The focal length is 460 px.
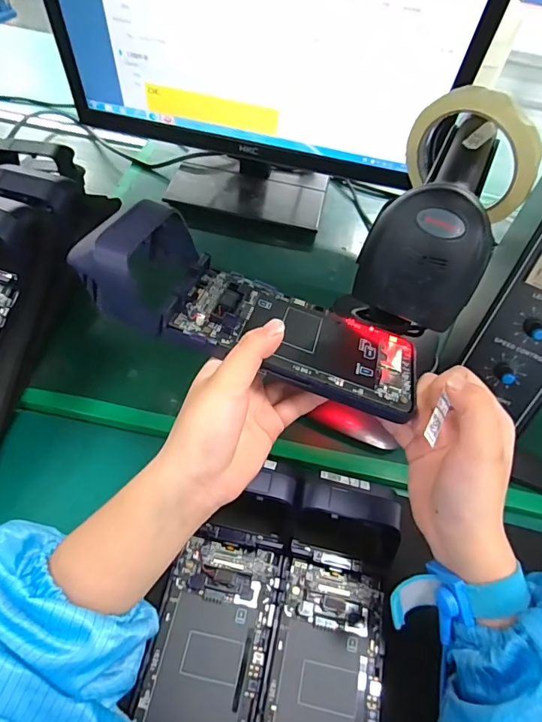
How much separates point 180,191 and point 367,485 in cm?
46.2

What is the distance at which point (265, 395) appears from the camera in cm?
30.0

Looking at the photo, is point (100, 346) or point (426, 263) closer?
point (426, 263)

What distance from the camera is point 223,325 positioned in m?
0.286

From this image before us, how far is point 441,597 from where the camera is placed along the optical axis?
26.4cm

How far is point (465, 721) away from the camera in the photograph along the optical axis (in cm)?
23.8

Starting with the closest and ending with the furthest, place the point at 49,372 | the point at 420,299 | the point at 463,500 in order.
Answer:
1. the point at 463,500
2. the point at 420,299
3. the point at 49,372

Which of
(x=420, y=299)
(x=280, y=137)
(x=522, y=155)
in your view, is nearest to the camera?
(x=420, y=299)

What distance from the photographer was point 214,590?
338 mm

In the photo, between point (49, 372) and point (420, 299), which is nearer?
point (420, 299)

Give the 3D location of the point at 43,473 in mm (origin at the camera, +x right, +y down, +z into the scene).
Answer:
(-199, 98, 403)

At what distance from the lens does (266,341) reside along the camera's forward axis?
251 mm

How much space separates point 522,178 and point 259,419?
250 millimetres

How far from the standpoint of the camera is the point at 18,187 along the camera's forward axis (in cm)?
40.7

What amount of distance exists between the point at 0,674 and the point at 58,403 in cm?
23.7

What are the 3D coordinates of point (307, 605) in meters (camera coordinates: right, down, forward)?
(0.027, 0.180, 0.338)

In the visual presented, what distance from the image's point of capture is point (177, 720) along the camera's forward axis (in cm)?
29.5

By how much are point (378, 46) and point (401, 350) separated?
0.321 m

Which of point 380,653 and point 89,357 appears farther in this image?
point 89,357

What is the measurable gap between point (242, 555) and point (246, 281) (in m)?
0.207

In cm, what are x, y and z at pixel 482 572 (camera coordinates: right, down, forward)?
(11.7, 11.7, 25.3)

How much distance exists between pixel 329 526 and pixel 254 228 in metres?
0.418

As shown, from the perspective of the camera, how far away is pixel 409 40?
43.2 centimetres
